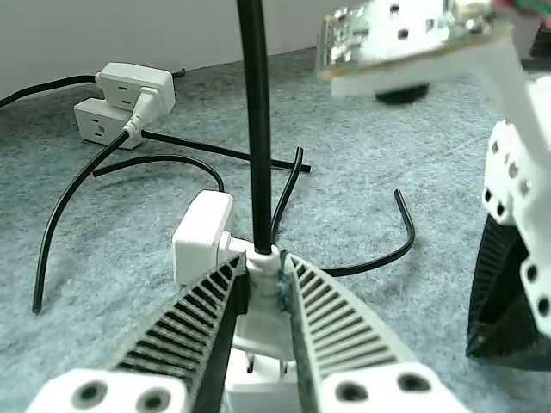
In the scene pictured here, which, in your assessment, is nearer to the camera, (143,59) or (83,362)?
(83,362)

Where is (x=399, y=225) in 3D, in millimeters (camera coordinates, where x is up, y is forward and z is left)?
(-12, 234, -75)

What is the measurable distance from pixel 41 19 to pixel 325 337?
0.41 m

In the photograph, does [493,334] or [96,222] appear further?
[96,222]

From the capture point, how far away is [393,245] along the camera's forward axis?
220mm

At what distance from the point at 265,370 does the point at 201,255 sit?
64mm

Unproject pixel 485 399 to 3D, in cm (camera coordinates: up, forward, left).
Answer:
(-7.6, 15.2, -8.2)

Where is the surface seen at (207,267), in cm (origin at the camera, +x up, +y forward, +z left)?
(-2.8, 17.9, 3.2)

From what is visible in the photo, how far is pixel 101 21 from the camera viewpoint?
38.8 cm

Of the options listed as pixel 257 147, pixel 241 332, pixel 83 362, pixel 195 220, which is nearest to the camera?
pixel 257 147

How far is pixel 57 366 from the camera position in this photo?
0.509 feet

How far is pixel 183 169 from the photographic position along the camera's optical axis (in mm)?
280

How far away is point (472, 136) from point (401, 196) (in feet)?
0.42

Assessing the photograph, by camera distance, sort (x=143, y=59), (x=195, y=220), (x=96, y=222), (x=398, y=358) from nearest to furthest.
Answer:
(x=398, y=358) < (x=195, y=220) < (x=96, y=222) < (x=143, y=59)

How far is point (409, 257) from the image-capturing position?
0.21 meters

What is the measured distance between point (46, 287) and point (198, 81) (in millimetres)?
298

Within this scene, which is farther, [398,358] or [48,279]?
[48,279]

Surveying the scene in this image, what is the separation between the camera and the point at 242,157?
0.939 feet

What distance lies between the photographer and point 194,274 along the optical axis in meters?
0.18

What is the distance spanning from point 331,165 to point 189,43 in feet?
0.88

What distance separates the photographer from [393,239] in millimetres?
224

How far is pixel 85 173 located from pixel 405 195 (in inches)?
7.85

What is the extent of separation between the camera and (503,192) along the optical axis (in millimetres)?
141
